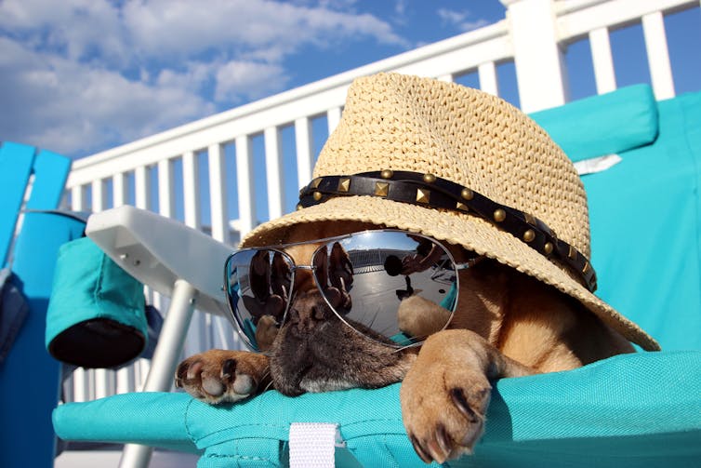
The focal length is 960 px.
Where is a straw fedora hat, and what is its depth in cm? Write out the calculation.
Location: (456, 182)
Opposite edges: (334, 132), (657, 344)
Apparent size = √((657 - 334)² + (344 - 132)²) = 386 px
Real size ≈ 22.8 cm
Distance from the camera = focal length · real size / apparent size = 960 · 22.8 / 386 = 56.7 cm
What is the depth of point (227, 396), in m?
0.515
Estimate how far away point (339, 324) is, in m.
0.556
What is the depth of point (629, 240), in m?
0.821
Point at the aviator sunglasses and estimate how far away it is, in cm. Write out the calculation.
Location: (349, 283)
Opposite edges: (224, 287), (481, 257)
Apparent size = √((481 - 224)² + (287 - 257)²) = 259 px
Real size ≈ 14.7 cm
Distance from the camera = focal length · real size / apparent size = 960 · 14.7 / 259 = 54.5 cm
